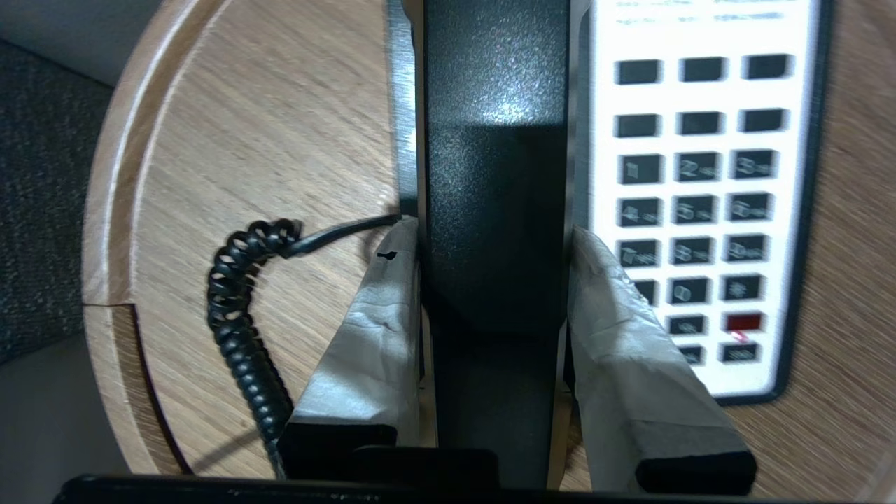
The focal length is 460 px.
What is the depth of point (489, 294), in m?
0.123
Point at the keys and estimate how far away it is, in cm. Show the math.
Pixel: (700, 211)
Edges: (675, 209), (712, 209)
Span in the image = 712 - 675 = 37 px
Physical span ≈ 1.4 cm
Distance = focal length * physical span / span in the image = 460 * 1.4 / 37 = 17.4 cm
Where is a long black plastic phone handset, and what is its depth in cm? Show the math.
Pixel: (493, 174)
Edges: (420, 243), (563, 244)
Span in the image = sqrt((563 - 420)^2 + (244 - 243)^2) = 143 px
Physical span ≈ 3.8 cm
Distance = focal length * physical span / span in the image = 460 * 3.8 / 143 = 12.2 cm
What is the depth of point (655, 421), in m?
0.076
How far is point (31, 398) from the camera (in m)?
0.367
